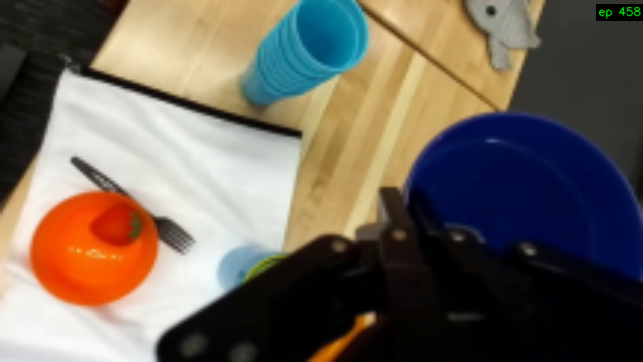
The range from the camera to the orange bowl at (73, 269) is 18.4 in.
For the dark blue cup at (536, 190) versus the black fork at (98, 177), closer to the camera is the dark blue cup.
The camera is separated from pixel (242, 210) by 21.9 in.
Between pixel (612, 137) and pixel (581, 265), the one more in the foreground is pixel (581, 265).
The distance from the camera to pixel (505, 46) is 29.8 in.
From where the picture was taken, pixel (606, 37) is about 82.4 in away.
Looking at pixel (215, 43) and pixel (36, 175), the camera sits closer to pixel (36, 175).
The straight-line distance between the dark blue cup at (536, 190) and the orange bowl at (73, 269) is 18.4 in.
